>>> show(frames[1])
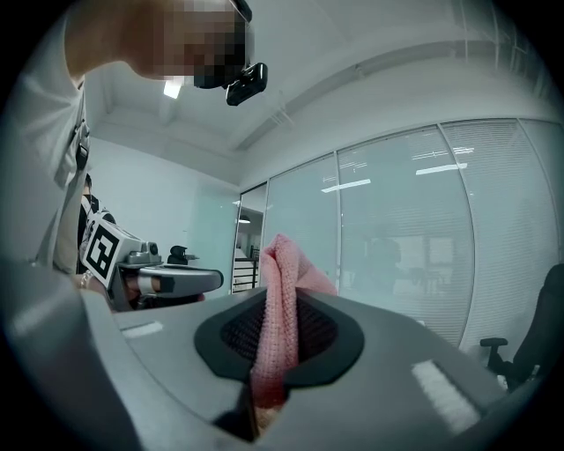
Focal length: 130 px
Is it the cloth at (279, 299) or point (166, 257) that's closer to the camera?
the cloth at (279, 299)
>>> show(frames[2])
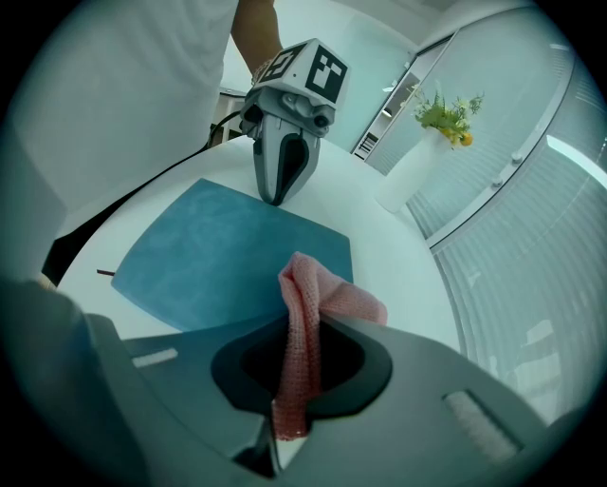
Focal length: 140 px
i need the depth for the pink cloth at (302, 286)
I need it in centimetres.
approx. 10 centimetres
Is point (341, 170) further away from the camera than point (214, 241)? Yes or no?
yes
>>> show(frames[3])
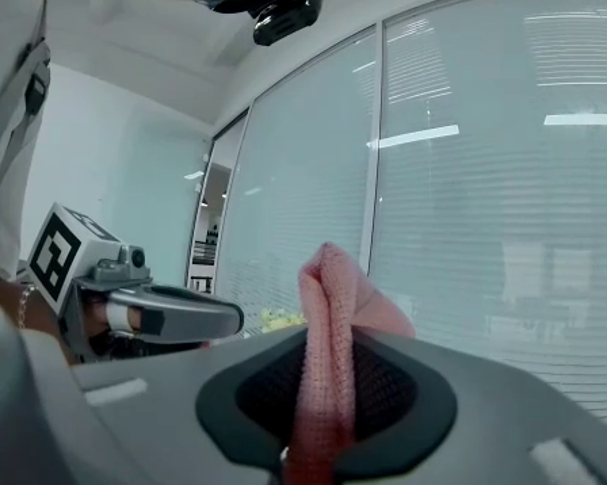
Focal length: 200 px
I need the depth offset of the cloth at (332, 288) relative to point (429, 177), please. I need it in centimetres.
approx. -36 centimetres
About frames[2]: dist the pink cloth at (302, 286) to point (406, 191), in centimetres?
approx. 38 centimetres
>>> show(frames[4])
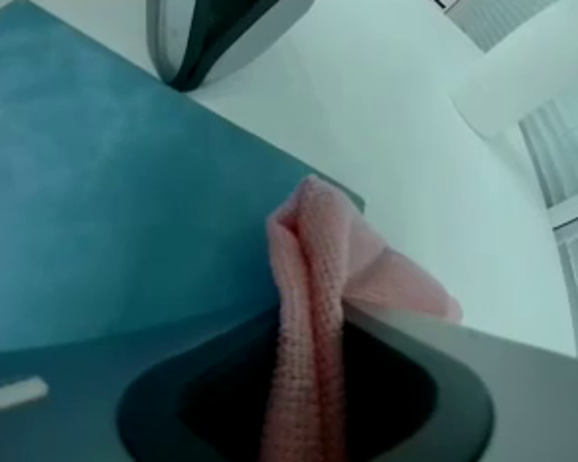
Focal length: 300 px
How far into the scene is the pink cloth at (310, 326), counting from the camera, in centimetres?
approx. 10 centimetres
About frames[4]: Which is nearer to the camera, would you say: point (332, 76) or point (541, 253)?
point (332, 76)
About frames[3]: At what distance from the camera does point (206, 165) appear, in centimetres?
approx. 218 centimetres
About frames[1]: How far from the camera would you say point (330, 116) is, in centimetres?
approx. 148 centimetres
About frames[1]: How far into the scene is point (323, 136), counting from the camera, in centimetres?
approx. 149 centimetres
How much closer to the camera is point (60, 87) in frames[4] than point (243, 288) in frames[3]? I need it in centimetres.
101 centimetres
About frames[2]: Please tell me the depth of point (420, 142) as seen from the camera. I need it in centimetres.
approx. 25 centimetres
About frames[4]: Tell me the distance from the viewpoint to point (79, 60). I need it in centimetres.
approx. 10 centimetres
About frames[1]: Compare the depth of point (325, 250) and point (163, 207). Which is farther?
point (163, 207)
